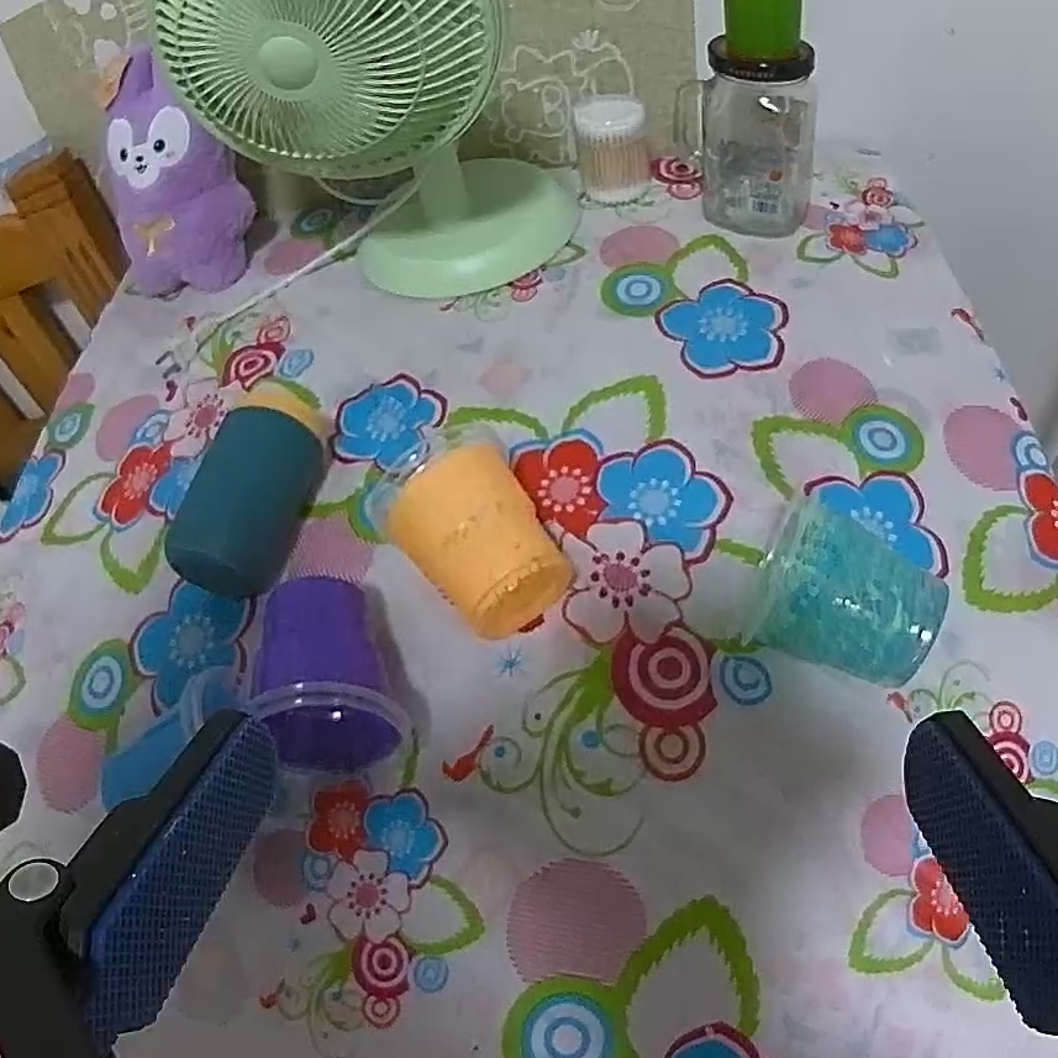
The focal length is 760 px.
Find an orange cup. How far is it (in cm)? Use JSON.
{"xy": [484, 541], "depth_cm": 33.2}
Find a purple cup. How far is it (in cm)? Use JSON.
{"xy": [330, 670], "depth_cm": 29.4}
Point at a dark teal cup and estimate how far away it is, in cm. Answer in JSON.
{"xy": [243, 504], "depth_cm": 37.3}
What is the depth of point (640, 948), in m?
0.27
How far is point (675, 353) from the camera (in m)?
0.47
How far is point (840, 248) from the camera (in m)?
0.52
